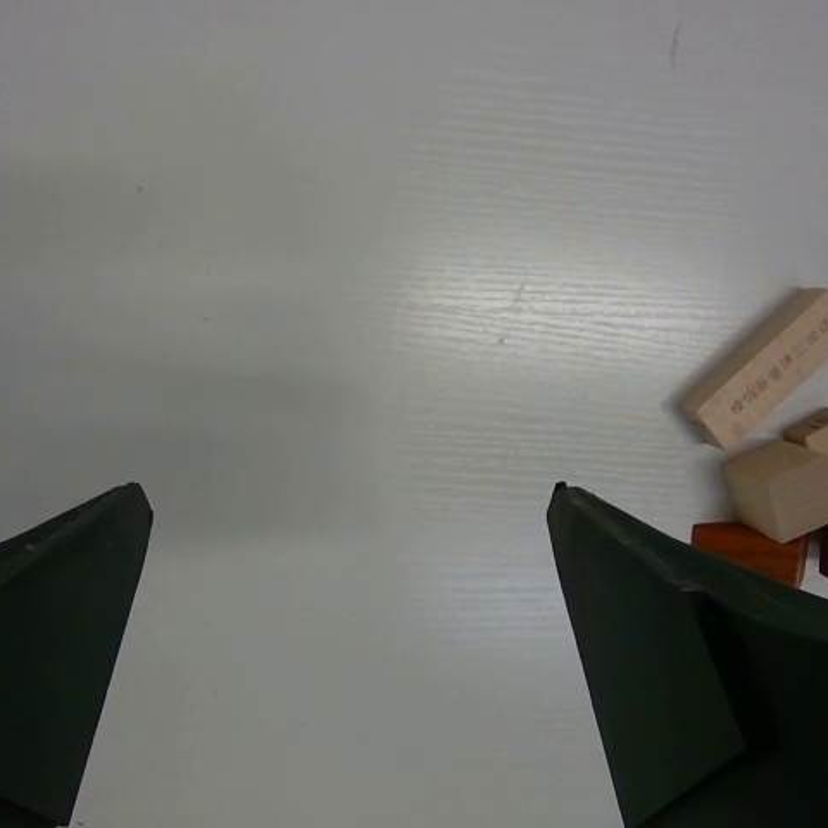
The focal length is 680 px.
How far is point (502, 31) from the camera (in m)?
0.252
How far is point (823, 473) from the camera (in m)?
0.274
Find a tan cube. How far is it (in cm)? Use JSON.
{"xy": [780, 483], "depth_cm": 27.4}
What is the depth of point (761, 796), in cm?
7.1
